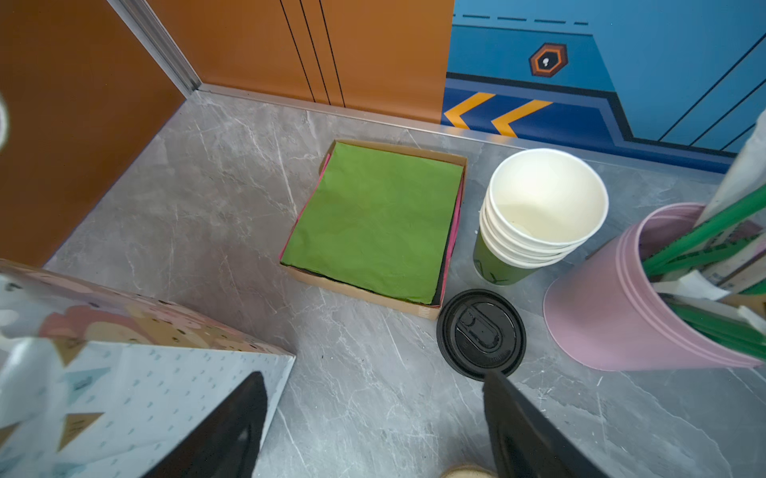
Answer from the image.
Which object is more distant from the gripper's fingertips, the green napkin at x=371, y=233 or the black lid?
the green napkin
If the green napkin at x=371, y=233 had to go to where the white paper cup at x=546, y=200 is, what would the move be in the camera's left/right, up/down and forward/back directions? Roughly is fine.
18 centimetres right, 3 centimetres up, 9 centimetres back
